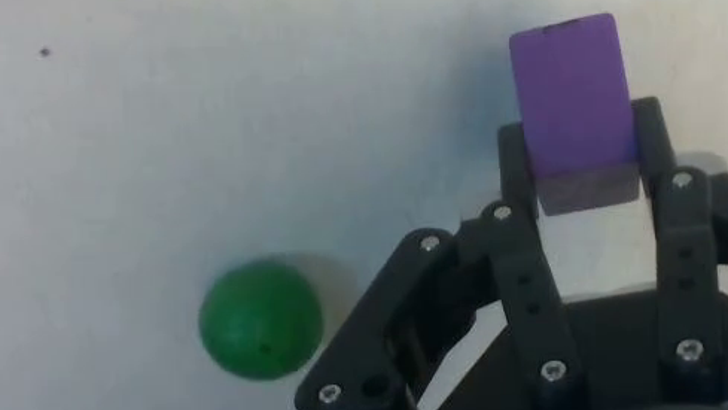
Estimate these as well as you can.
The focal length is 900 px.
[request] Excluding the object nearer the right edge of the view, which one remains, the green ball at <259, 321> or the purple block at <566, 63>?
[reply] the green ball
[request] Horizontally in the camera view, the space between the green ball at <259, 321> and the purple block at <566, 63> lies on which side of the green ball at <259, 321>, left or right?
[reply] right
